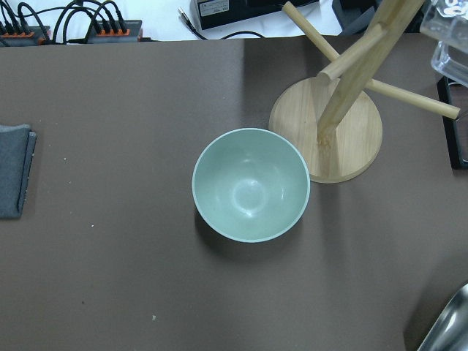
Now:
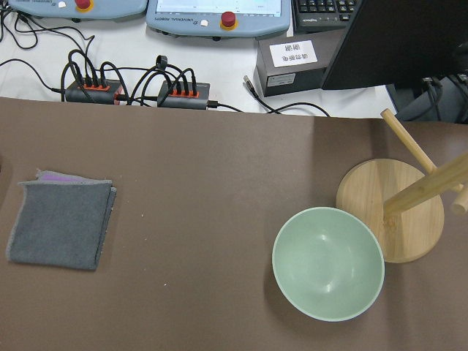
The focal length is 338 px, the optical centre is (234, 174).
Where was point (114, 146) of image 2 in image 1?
[31, 90]
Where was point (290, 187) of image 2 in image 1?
[220, 116]
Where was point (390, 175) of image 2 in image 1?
[324, 92]
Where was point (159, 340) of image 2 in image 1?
[89, 280]
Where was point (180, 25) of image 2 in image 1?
out of view
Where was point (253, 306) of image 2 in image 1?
[184, 239]
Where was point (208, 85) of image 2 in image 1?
[139, 21]
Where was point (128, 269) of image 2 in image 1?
[53, 213]
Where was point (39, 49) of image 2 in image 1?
out of view
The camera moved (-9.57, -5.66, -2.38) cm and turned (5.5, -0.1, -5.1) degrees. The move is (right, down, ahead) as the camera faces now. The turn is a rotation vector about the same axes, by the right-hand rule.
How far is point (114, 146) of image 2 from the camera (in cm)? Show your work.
In image 1: (31, 90)
Lens distortion: small
Corrected for the turn = (31, 90) rotated by (-5.5, 0.1, 5.1) degrees = (43, 107)
Shift in x = 43 − 114 = -71 px
Pixels from centre = 43 − 234 = -191 px
Depth = (focal length × move right − pixels from centre × move ahead) / shift = (338 × (-9.57) − (-191) × (-2.38)) / (-71) = (-3234.66 − 454.58) / (-71) = -3689.24 / (-71) = 52.0 cm
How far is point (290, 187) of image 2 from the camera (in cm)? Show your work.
In image 1: (220, 116)
Lens distortion: small
Corrected for the turn = (220, 116) rotated by (-5.5, 0.1, 5.1) degrees = (224, 148)
Shift in x = 224 − 290 = -66 px
Pixels from centre = 224 − 234 = -10 px
Depth = (focal length × move right − pixels from centre × move ahead) / shift = (338 × (-9.57) − (-10) × (-2.38)) / (-66) = (-3234.66 − 23.8) / (-66) = -3258.46 / (-66) = 49.4 cm
